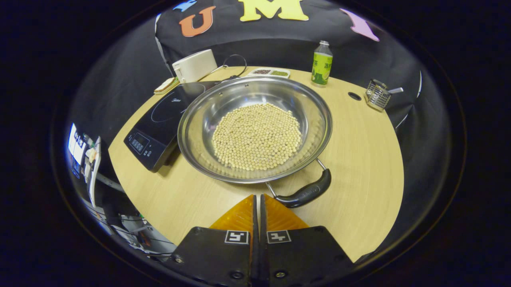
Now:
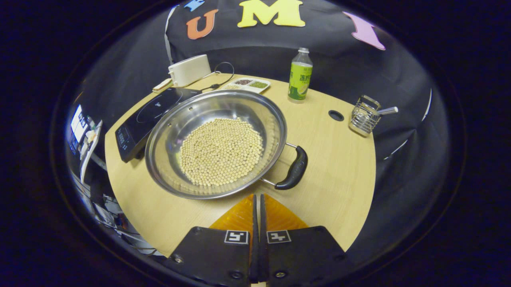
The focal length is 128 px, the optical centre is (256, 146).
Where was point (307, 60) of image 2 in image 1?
[327, 51]
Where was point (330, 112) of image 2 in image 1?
[349, 93]
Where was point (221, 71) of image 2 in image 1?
[229, 64]
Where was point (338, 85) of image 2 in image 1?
[344, 70]
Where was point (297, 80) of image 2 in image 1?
[322, 67]
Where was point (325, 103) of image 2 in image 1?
[342, 86]
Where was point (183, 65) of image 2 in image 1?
[190, 60]
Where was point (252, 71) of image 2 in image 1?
[262, 63]
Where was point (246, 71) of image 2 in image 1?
[256, 62]
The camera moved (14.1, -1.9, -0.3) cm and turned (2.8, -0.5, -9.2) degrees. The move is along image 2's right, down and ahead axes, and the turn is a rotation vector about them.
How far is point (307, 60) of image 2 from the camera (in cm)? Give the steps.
Match in image 1: (327, 51)
Lens distortion: too large to triangulate
Estimated depth: about 26.5 cm
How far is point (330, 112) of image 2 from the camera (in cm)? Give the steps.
Match in image 1: (349, 93)
Lens distortion: too large to triangulate
Estimated depth: about 36.4 cm
